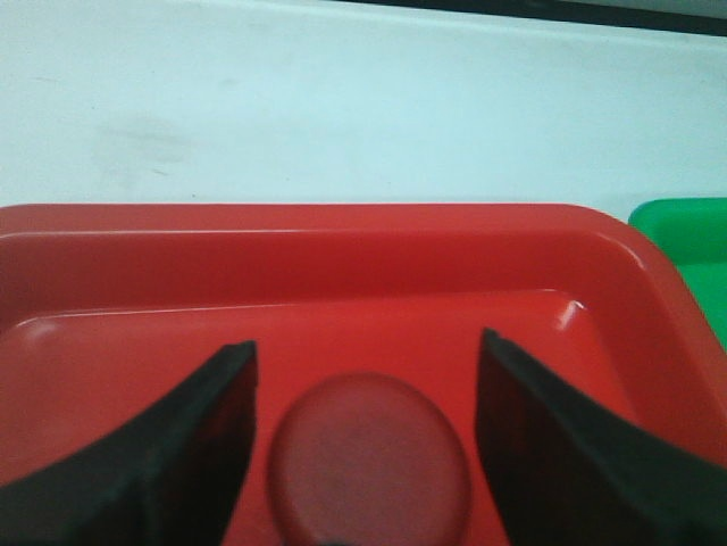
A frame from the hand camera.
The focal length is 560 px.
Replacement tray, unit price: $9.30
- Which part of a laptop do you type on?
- The keyboard
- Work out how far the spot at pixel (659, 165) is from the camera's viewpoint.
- 30.9 cm
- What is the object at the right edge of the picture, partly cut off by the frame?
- It is part of a green tray or shallow container.
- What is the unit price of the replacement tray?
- $9.30
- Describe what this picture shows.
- A robot gripper's two dark fingers are on either side of a round, dark-red object over a shiny red tray, with a pale surface behind it and part of something green at the right.
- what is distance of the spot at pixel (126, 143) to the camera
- 24.4 cm
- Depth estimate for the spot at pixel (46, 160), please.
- 23.0 cm
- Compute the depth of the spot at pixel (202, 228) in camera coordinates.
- 18.5 cm
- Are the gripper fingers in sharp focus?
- No, the gripper fingers look blurry.
